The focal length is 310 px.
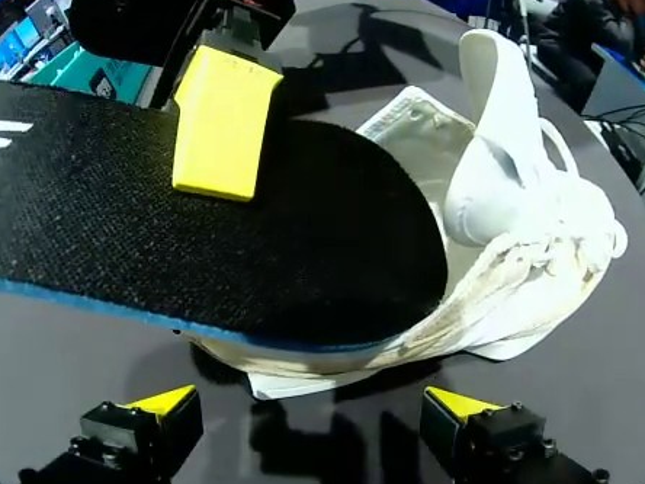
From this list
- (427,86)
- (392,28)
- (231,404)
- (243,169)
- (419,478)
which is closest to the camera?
(243,169)

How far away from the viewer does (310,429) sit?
15.6 cm

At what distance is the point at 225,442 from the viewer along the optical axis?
15.4cm

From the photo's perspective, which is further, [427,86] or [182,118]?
[427,86]

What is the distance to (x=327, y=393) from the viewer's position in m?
0.166

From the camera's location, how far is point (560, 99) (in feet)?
0.981

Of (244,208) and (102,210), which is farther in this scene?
(244,208)

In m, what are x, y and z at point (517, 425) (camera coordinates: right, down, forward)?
(0.053, 0.047, 0.060)

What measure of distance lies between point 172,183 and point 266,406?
0.496 feet

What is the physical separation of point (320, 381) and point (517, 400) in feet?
0.420

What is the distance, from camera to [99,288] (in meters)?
0.045

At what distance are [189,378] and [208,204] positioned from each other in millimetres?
161

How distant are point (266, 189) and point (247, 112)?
0.069 ft

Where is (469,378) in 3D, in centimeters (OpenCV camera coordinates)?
(9.1, 8.1, 15.9)

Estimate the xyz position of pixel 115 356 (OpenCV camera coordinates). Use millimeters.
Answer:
(-165, 84, 190)

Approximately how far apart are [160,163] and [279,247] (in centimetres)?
3.6

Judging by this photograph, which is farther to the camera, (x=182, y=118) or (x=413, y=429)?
(x=413, y=429)

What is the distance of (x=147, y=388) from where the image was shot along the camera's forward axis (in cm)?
17.6

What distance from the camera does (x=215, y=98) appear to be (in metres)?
0.067

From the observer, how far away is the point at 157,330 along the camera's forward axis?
197mm

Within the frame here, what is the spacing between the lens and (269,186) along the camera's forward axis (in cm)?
7.9

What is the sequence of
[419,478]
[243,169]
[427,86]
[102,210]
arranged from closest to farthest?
1. [102,210]
2. [243,169]
3. [419,478]
4. [427,86]
